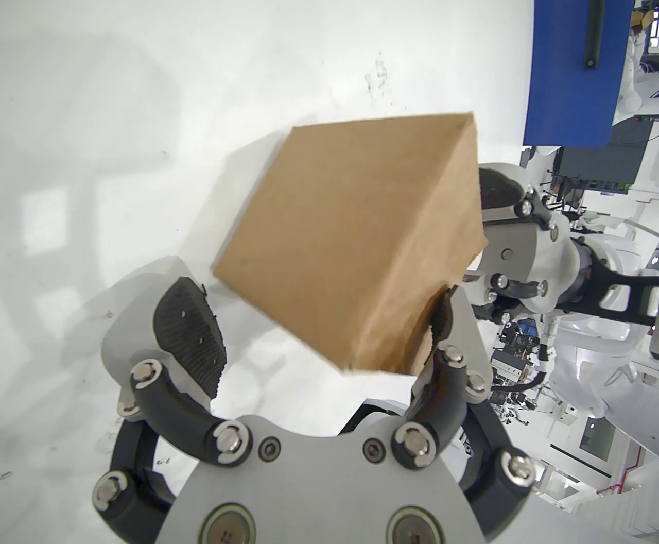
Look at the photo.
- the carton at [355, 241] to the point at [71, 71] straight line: 0.102 metres.
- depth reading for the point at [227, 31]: 0.090 metres.
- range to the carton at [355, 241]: 0.081 metres.
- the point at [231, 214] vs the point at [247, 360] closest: The point at [231, 214].
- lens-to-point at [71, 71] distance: 0.065 metres.
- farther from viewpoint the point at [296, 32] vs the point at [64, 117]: The point at [296, 32].
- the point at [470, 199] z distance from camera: 0.095 metres.
